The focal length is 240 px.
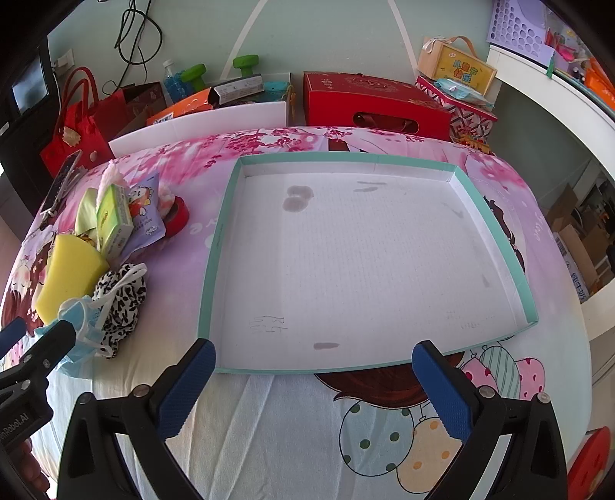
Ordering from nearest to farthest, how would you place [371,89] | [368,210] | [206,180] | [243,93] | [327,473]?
[327,473], [368,210], [206,180], [243,93], [371,89]

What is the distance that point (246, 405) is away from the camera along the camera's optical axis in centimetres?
14.6

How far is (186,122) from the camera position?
0.334 m

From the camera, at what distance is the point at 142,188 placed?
197 mm

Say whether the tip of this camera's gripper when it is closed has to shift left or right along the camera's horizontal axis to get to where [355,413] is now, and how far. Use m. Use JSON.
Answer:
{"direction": "right", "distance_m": 0.030}

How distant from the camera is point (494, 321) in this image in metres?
0.176

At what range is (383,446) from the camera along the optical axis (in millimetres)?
129

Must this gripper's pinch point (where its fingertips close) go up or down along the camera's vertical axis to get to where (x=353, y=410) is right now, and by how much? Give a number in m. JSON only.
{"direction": "down", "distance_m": 0.062}

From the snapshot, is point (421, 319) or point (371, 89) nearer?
point (421, 319)

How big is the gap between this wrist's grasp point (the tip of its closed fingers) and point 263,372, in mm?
55

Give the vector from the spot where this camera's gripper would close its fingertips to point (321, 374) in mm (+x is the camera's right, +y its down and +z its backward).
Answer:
(6, 38, -31)

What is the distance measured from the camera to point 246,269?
202 millimetres

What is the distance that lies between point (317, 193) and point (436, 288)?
159mm

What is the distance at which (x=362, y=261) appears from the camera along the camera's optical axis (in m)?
0.207

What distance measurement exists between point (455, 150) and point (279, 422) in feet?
1.564

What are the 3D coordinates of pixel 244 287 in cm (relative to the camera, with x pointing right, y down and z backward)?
(-5.7, 1.3, -19.3)

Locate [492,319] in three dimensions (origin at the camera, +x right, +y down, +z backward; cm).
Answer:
(17.6, 4.6, -17.7)

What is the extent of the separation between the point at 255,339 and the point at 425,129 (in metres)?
0.532

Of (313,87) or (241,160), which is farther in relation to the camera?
(313,87)

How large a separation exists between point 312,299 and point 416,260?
0.107 metres

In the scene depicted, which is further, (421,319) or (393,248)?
(393,248)

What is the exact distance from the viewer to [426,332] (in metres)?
0.174

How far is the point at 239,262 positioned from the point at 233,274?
0.013 metres

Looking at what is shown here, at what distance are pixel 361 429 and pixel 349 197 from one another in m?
0.223

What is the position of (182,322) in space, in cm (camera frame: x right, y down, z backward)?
(-10.8, 4.2, -17.3)

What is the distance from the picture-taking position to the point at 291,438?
13.4 centimetres

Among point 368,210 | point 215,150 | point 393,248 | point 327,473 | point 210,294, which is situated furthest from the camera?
point 215,150
